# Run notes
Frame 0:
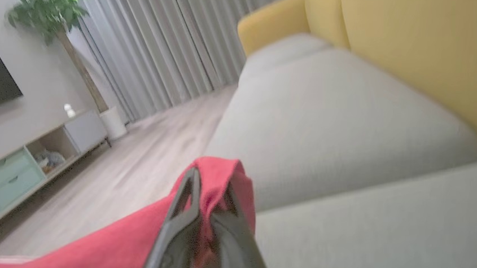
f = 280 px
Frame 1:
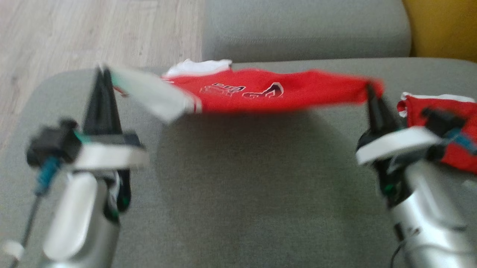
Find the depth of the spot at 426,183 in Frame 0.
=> 37 cm
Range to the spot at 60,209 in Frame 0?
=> 179 cm
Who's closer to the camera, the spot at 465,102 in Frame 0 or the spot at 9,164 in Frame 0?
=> The spot at 465,102 in Frame 0
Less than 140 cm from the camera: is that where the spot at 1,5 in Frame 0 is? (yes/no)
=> No
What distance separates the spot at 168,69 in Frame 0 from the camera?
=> 367 cm
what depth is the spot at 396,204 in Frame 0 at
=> 34 cm
